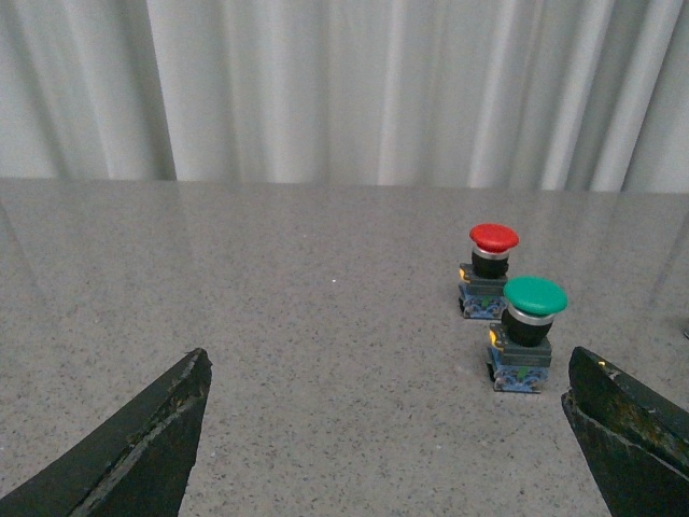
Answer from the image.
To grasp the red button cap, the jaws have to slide right.
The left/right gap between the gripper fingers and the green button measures 4.3 inches right.
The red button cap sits 13.2 inches from the camera.
